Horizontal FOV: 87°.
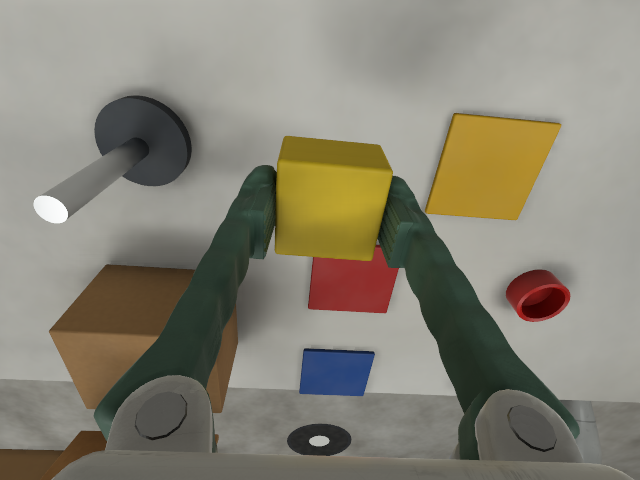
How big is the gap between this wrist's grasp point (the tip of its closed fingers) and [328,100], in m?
0.123

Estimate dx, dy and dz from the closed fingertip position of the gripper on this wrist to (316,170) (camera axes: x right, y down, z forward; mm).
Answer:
(-5, -9, -34)

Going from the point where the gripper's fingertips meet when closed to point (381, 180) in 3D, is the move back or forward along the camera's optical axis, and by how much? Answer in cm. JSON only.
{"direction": "back", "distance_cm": 3.1}

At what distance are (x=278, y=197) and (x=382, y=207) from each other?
47mm

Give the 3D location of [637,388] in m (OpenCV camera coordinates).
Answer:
(0.455, 0.213, 0.479)

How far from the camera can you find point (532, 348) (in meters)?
0.427

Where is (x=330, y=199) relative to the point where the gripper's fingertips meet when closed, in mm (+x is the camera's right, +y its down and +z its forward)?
(1, 2, -26)

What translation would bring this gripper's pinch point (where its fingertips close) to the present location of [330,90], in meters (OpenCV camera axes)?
(0.004, -0.095, 0.082)

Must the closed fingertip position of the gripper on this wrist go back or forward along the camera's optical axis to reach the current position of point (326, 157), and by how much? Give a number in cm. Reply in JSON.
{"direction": "back", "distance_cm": 2.9}

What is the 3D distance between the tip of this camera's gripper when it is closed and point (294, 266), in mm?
182

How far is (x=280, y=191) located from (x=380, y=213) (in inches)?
1.83

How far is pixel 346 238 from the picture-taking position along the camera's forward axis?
0.161m

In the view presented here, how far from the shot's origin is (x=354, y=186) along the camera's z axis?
0.479 ft

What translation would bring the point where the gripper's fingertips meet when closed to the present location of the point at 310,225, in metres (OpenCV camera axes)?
(-0.008, 0.014, -0.019)

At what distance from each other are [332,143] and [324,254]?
5.5 cm

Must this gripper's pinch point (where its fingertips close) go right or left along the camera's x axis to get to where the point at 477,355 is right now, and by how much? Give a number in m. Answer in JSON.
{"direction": "right", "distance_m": 0.039}

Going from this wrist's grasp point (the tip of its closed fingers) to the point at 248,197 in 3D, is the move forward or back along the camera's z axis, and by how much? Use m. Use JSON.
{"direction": "back", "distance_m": 0.027}

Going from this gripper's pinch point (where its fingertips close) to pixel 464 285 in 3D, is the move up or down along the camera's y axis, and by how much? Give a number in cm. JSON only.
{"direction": "down", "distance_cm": 3.6}

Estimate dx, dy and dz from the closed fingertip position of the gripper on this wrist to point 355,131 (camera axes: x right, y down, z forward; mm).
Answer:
(25, -69, 99)

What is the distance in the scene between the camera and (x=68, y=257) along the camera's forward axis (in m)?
0.336
